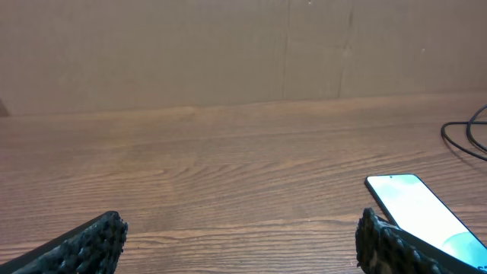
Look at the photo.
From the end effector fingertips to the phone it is 29.9 cm.
